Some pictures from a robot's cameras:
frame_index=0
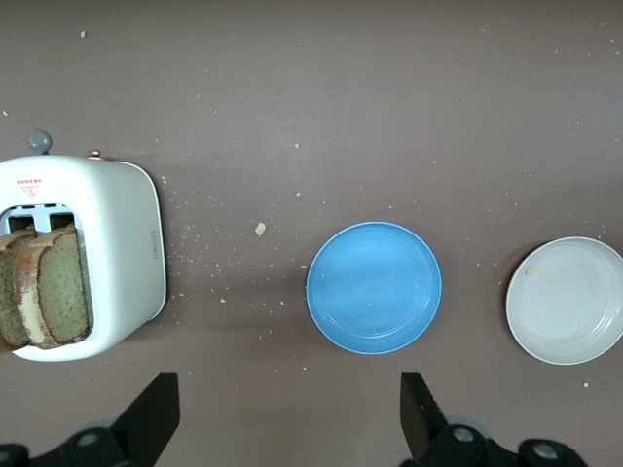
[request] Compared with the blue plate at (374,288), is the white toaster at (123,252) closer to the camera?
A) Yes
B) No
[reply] A
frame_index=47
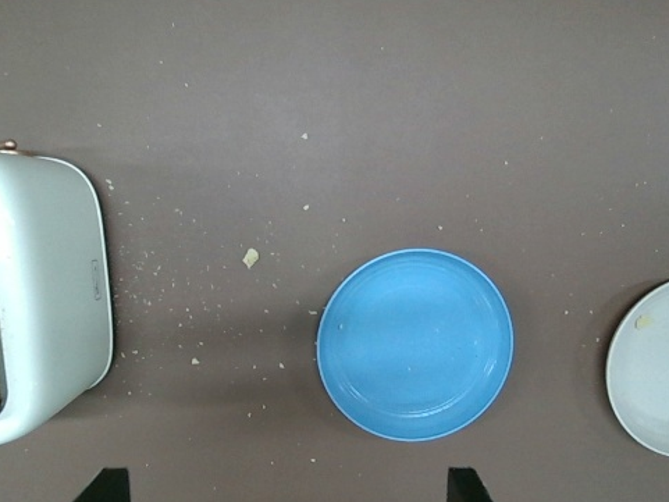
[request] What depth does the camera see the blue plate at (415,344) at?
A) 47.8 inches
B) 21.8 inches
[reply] B
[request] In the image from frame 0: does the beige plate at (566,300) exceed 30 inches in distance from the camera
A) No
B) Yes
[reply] A
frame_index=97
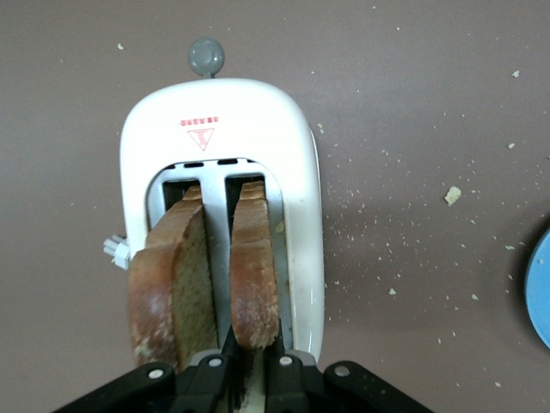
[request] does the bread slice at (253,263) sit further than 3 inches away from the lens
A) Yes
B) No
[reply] A
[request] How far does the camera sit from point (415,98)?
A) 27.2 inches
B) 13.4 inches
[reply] B
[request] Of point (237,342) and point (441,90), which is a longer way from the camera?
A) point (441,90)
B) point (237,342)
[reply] A
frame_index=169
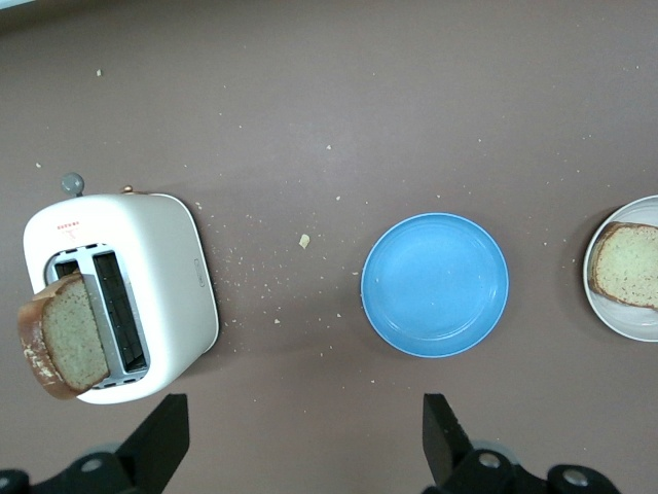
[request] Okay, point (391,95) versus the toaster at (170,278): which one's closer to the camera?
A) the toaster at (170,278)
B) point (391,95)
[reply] A
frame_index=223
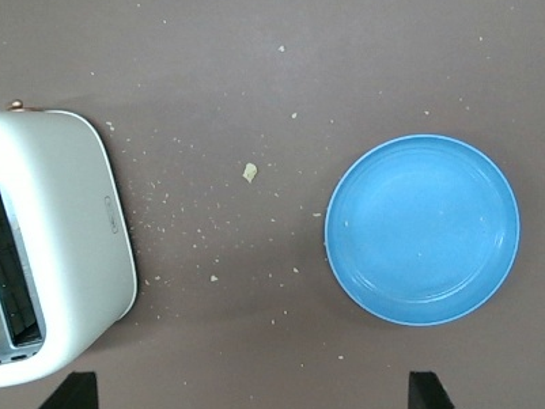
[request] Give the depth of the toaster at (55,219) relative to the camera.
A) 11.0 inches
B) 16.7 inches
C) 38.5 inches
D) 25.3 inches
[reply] B
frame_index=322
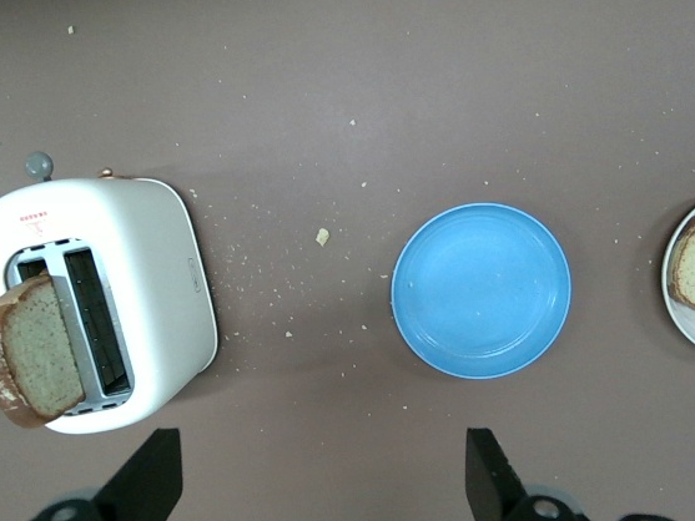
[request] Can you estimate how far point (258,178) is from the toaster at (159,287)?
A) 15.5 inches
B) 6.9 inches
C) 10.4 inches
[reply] B
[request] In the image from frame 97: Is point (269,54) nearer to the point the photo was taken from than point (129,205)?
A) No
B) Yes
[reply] A
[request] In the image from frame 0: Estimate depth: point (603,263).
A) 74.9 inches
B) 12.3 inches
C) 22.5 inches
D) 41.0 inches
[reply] C
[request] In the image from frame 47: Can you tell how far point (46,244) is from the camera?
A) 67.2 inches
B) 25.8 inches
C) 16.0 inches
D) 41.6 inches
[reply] C
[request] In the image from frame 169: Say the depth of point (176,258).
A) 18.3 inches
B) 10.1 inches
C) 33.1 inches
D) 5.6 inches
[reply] A
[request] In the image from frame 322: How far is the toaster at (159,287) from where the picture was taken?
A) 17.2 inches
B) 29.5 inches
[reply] A
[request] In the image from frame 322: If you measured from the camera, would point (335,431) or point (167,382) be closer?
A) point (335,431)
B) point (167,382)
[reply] B
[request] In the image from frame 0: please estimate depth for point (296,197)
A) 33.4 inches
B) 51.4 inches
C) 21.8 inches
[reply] C
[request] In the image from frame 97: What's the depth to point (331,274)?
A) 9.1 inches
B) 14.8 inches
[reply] B
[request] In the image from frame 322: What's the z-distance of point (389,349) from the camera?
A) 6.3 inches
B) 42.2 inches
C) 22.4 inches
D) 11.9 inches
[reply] C
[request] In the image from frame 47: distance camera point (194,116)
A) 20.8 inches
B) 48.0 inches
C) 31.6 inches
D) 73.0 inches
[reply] A
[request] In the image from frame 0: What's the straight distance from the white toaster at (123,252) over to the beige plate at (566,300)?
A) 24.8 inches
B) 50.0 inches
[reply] A
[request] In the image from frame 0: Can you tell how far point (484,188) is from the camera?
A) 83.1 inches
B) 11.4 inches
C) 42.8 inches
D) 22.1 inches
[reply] D
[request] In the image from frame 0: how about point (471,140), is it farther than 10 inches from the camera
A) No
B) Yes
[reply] B
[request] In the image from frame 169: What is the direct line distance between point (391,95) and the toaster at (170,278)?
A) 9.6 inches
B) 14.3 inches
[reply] B
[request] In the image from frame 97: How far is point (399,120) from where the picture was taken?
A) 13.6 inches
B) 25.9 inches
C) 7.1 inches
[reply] A
